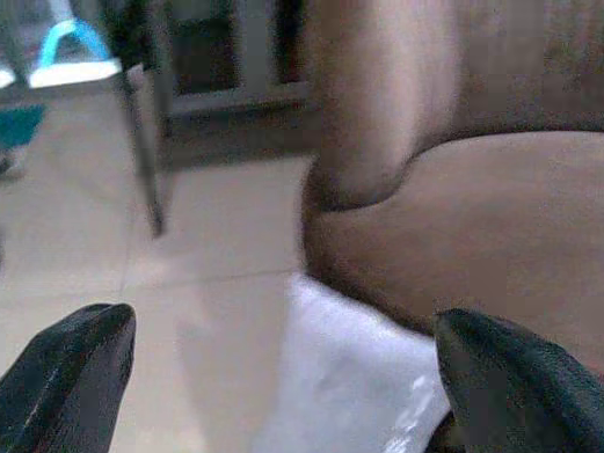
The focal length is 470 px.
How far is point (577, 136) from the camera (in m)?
0.834
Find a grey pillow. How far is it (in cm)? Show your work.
Pixel: (353, 429)
Edges: (275, 408), (422, 452)
Size in pixels = sqrt((422 - 275)^2 + (452 - 408)^2) = 153 px
Physical size ≈ 19.6 cm
Distance from the camera = focal length * physical size / size in pixels = 470 * 19.6 / 153 = 60.2 cm
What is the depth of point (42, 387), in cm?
6.6
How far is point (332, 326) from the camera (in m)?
0.606
